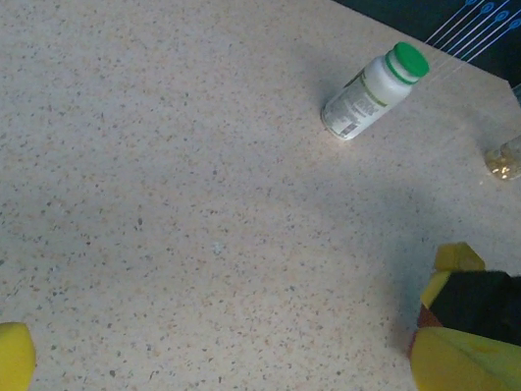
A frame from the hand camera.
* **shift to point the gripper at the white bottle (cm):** right 15 and up 0
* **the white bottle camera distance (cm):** 37
